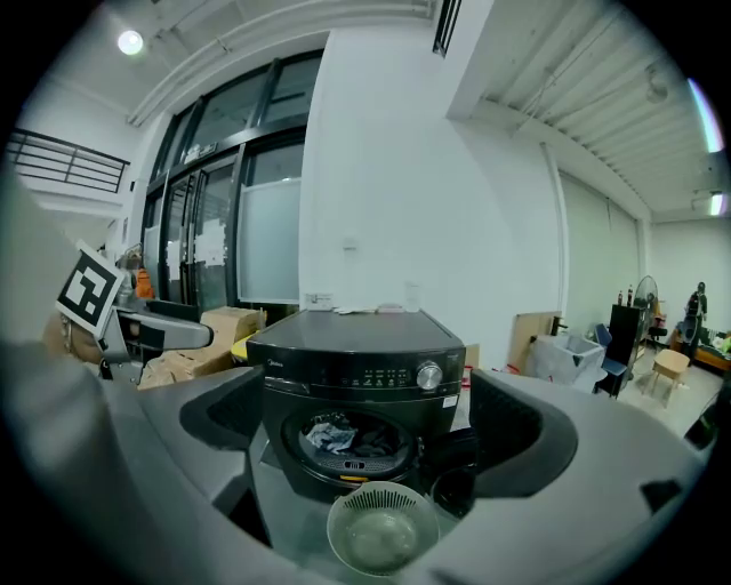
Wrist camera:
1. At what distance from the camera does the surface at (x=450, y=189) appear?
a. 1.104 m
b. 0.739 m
a.
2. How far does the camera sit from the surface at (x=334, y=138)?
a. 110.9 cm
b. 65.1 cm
a.
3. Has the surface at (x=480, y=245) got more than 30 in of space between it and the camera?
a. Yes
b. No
a.
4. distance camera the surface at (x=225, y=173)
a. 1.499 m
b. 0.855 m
a.
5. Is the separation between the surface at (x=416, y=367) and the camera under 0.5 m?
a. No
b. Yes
b.
